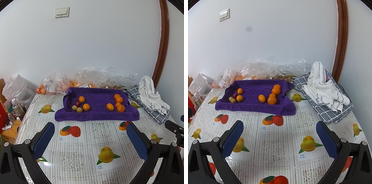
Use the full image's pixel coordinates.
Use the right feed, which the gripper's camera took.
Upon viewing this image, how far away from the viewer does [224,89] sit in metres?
0.510

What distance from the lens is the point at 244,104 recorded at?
349 mm

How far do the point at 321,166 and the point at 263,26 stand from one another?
712 millimetres

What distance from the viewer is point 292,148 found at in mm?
235

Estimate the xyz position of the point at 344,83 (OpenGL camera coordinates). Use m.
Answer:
(0.472, 0.070, -0.507)

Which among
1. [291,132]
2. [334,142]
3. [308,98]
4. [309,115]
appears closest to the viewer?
[334,142]

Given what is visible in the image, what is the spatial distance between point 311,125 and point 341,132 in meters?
0.133

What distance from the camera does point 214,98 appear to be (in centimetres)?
43.6

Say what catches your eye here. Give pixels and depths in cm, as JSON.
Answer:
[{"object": "grey checked cloth", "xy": [327, 115], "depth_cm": 30.4}, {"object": "purple towel", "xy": [255, 87], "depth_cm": 50.5}]

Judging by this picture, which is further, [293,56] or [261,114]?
[293,56]

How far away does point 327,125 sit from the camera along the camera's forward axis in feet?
0.959

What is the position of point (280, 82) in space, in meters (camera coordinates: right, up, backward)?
(0.004, 0.056, -0.499)

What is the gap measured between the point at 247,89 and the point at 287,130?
33.3 centimetres

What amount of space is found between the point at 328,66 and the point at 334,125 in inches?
18.53

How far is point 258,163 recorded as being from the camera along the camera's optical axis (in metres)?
0.191

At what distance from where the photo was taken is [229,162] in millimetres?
177

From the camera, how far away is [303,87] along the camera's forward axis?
444mm

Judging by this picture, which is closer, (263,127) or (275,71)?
(263,127)
